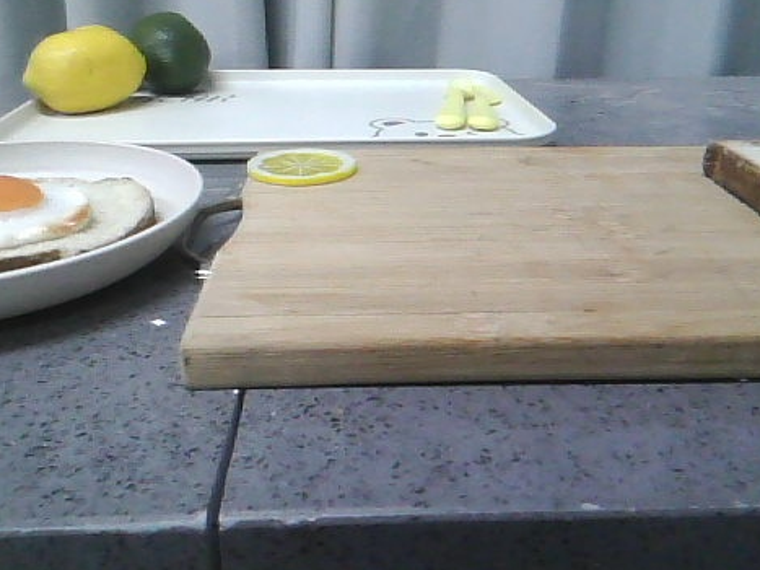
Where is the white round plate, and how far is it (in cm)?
(12, 292), 27.6 cm
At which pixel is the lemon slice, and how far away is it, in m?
(334, 166), 0.414 m
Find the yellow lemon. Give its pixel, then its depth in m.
(78, 69), 0.589 m
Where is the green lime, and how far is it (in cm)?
(179, 54), 65.7 cm
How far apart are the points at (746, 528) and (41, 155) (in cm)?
38.6
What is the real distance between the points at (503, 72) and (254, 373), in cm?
64.2
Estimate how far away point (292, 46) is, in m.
0.79
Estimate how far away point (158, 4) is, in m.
0.83
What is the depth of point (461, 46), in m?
0.84
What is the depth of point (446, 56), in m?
0.85
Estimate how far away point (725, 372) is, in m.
0.26
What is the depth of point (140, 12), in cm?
82.7
